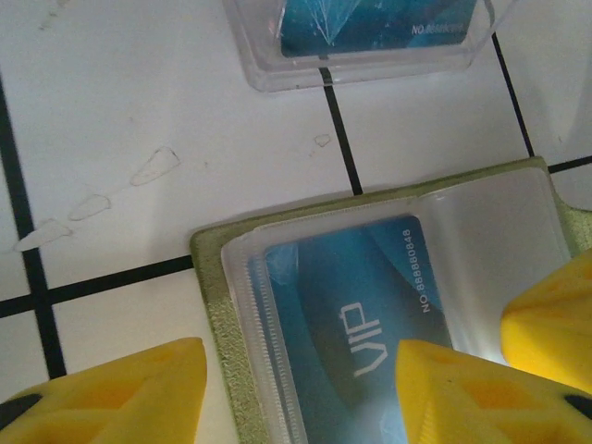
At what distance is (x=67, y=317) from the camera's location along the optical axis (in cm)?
9.3

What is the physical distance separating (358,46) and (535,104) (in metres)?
0.108

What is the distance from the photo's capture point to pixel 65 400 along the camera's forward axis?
63mm

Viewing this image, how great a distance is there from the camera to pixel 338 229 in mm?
113

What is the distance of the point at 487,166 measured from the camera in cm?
15.8

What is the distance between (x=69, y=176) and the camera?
98 mm

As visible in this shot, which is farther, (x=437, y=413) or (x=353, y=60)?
(x=353, y=60)

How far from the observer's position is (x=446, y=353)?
3.23 inches

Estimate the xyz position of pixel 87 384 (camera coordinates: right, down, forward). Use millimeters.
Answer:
(-39, 30, 69)

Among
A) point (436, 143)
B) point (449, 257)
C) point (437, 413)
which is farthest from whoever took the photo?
point (436, 143)

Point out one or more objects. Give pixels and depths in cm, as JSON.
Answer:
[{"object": "blue credit card", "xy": [351, 314], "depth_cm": 10.9}, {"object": "card holder", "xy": [208, 305], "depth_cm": 10.4}]

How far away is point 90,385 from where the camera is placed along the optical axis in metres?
0.069

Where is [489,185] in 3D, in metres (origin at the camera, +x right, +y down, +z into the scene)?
(0.074, -0.015, 0.138)

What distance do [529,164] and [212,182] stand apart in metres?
0.145

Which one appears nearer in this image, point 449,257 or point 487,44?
point 449,257

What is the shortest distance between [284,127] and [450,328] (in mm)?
88

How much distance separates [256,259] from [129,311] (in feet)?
0.121

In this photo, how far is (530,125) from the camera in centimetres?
17.4
